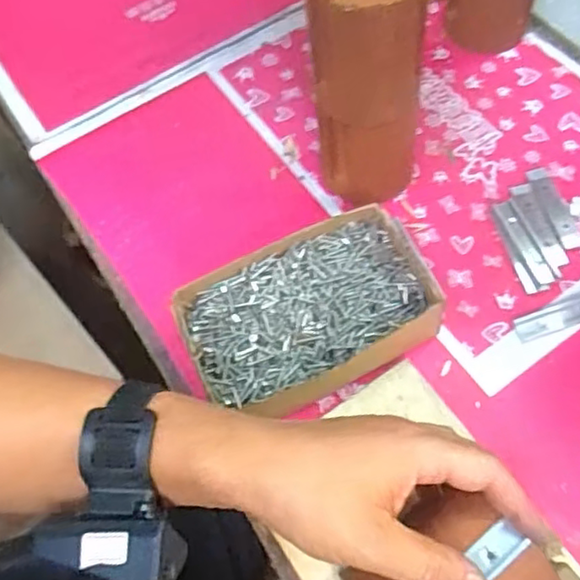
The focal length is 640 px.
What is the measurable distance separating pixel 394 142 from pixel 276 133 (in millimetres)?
136

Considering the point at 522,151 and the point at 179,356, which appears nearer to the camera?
the point at 179,356

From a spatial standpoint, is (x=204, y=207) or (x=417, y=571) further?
(x=204, y=207)

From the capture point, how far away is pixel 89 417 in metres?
0.334

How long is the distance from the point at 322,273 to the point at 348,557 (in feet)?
0.708

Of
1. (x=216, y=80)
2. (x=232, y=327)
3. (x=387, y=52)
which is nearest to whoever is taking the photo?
(x=387, y=52)

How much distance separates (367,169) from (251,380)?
19.9cm

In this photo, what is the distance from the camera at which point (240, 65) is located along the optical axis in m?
0.619

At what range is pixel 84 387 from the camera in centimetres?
34.9

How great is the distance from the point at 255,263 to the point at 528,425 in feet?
0.733

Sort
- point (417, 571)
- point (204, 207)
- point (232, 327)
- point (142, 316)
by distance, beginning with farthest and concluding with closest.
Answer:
point (204, 207) → point (142, 316) → point (232, 327) → point (417, 571)

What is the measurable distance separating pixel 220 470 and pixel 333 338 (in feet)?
0.518

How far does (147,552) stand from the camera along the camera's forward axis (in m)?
0.315

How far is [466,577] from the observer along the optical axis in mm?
318

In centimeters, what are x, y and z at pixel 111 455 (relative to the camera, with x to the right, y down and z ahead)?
(-8.7, 8.1, 32.3)

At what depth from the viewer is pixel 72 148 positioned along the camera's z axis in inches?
22.88

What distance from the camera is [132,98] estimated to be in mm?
605

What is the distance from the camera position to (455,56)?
596 millimetres

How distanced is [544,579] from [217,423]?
0.189 metres

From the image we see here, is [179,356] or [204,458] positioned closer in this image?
[204,458]

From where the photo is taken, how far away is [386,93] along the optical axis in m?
0.424

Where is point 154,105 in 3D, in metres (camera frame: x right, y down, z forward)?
(-0.126, -0.174, 0.599)

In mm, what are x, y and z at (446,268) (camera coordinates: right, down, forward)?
(124, -17, 503)
